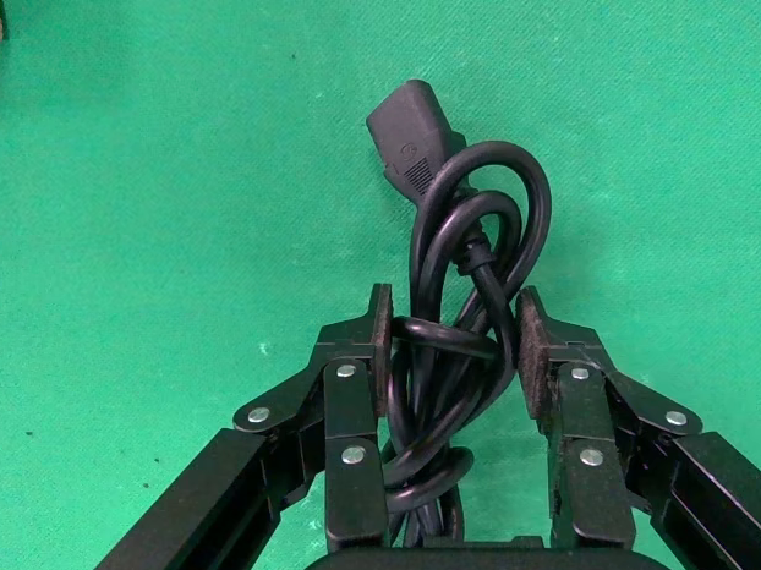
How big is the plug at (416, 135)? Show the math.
True span ≈ 2.3 cm
Edges: (385, 167), (442, 110)
Span in the image = √((442 - 385)² + (167 - 110)²) = 81 px
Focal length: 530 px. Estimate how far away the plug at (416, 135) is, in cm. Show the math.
Depth = focal length × true span / span in the image = 530 × 2.3 / 81 = 15.0 cm
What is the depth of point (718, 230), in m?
0.18
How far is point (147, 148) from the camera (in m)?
0.18
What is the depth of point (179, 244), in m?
0.18
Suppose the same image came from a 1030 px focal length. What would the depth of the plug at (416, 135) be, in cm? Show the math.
Depth = focal length × true span / span in the image = 1030 × 2.3 / 81 = 29.2 cm
